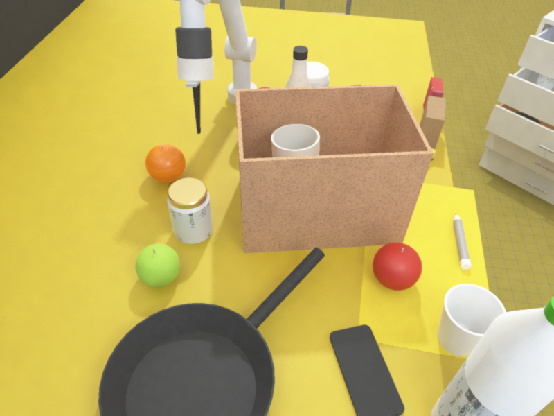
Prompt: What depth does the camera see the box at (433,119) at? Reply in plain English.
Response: Its depth is about 1012 millimeters.

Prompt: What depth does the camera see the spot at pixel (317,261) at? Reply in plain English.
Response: Its depth is about 758 millimeters.

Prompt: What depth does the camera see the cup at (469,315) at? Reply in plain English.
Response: Its depth is about 737 millimeters.

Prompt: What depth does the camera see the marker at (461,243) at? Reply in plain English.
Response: Its depth is about 855 millimeters.

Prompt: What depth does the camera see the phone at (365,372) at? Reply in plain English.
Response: Its depth is about 687 millimeters.

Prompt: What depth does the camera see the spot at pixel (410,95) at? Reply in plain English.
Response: Its depth is about 1233 millimeters.

